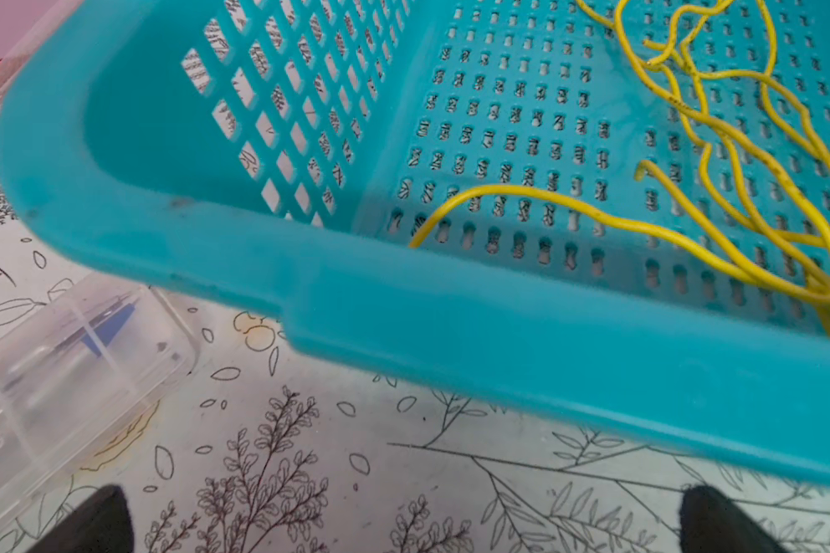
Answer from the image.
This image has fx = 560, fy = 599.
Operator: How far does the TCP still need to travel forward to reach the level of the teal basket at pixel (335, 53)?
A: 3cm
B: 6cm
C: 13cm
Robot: C
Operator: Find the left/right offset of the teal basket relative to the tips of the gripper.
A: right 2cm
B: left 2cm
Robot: B
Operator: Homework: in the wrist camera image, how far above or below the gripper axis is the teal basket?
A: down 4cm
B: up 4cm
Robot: B
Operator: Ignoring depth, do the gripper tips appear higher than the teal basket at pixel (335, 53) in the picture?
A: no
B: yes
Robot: A
